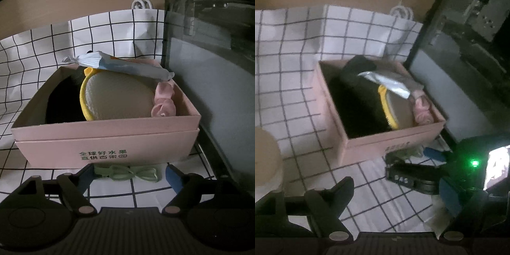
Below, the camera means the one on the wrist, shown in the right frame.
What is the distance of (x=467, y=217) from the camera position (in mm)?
68

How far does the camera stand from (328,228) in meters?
0.065

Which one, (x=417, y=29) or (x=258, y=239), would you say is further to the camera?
(x=417, y=29)

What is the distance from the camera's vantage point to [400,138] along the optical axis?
0.312 m

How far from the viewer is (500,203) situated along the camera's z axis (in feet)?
0.257

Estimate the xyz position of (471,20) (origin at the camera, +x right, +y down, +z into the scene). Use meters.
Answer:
(0.159, -0.199, 0.297)

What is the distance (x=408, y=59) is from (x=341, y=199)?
408 millimetres

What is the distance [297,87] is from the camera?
1.141 feet

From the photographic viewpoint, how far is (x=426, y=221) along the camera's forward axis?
0.882ft

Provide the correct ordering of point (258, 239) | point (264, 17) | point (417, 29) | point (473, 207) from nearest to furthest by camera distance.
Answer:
point (258, 239), point (473, 207), point (264, 17), point (417, 29)

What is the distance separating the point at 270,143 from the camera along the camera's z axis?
0.559 ft

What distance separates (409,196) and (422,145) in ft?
0.373

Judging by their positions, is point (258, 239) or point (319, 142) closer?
point (258, 239)

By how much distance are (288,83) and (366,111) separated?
0.162 m

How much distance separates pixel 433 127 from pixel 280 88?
0.963 ft

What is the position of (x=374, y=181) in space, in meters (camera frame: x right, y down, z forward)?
(-0.013, 0.080, 0.286)

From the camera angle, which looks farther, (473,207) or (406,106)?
(406,106)

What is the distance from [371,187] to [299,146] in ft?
0.424

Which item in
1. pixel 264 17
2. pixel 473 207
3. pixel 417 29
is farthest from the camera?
pixel 417 29

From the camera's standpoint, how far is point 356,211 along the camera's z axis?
0.812 ft

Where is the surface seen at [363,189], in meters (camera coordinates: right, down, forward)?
(-0.028, 0.089, 0.273)

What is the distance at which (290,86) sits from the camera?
340mm

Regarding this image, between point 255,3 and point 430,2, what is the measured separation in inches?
14.92
